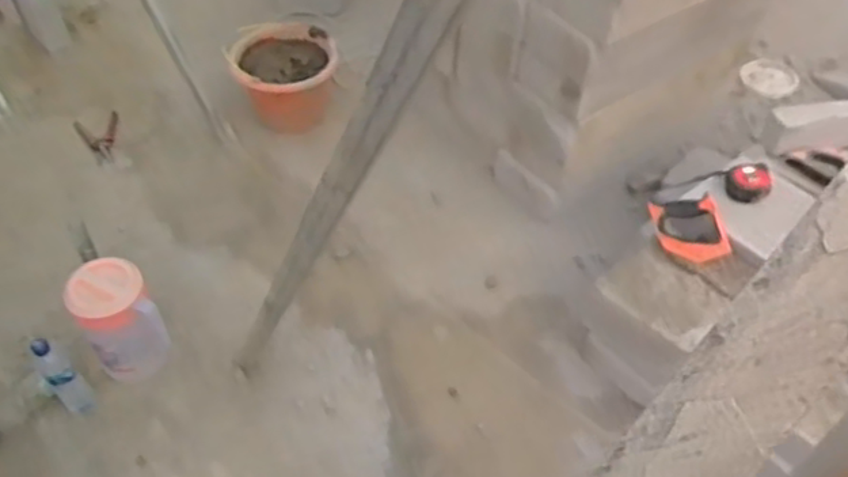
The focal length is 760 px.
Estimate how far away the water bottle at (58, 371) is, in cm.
154.0
